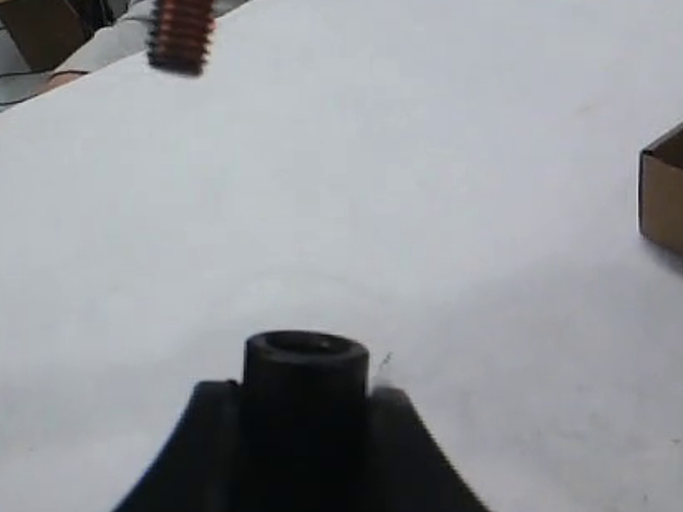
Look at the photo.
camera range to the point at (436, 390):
35.4 centimeters
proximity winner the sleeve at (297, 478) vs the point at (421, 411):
The sleeve at (297, 478)
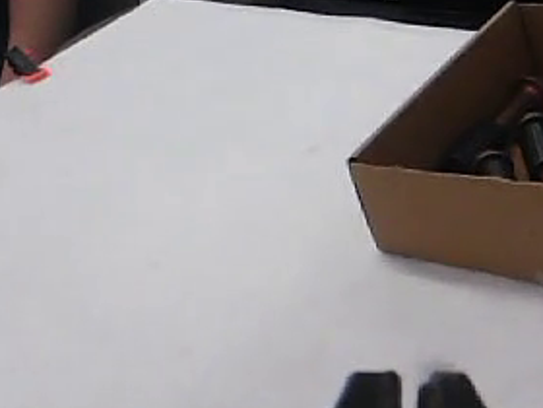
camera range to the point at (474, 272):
39.0 centimeters
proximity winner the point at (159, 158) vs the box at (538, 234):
The box at (538, 234)
